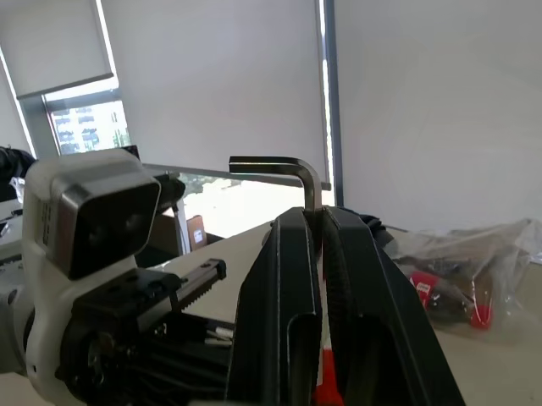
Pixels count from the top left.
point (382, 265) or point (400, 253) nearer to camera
point (382, 265)
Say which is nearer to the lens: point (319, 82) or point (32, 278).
point (32, 278)
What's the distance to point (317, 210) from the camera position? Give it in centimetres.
9.8
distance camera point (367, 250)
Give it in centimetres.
7.1
